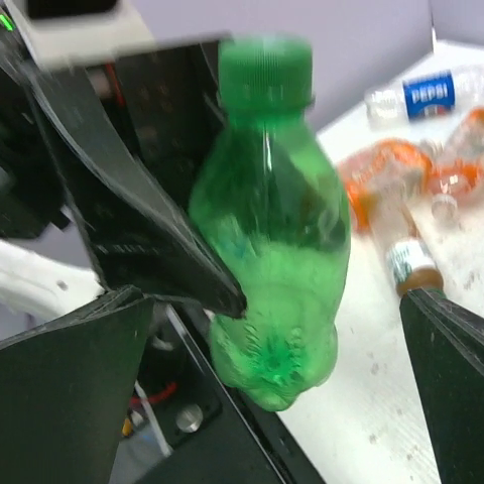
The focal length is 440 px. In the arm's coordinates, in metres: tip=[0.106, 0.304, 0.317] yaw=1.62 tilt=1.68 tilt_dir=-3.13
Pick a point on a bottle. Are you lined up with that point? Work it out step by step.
Bottle: pixel (266, 206)
Spot straight below the gripper: below the image
Offset right in the image ≈ 0.005 m
Offset up in the image ≈ 0.020 m
Image right, in the arm's axes = (cos(yaw), sin(yaw)) = (cos(1.62), sin(1.62)) = (-0.049, 0.999)
Image up, in the arm's axes = (-sin(yaw), cos(yaw)) = (-0.999, -0.049)
Move = offset right * image right + offset up * image up = 0.005 * (-0.049, 0.999) + 0.020 * (-0.999, -0.049) = (-0.020, 0.004) m
Goal = tip + move = (0.106, 0.304) + (-0.020, 0.004) = (0.086, 0.308) m
Length of the move = sqrt((-0.020)^2 + 0.004^2) = 0.02040 m
Lined up (within 0.02 m)? 0.02040 >= 0.02, so no
